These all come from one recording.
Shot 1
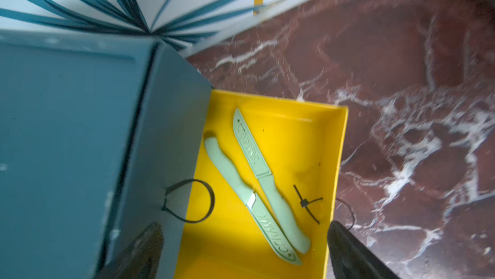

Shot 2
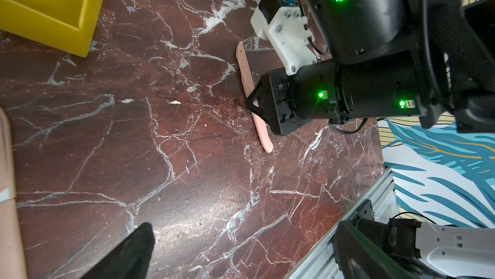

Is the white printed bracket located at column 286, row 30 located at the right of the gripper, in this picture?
Yep.
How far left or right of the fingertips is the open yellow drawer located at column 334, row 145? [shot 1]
Right by 82 mm.
